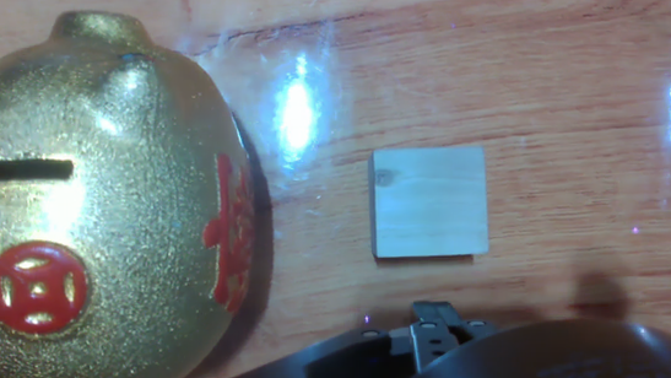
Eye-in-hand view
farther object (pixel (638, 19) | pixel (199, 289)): Pixel (638, 19).
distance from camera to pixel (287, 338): 0.29 metres.
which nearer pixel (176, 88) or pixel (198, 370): Pixel (176, 88).
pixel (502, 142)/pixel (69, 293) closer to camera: Pixel (69, 293).
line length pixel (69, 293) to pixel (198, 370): 0.13 metres.
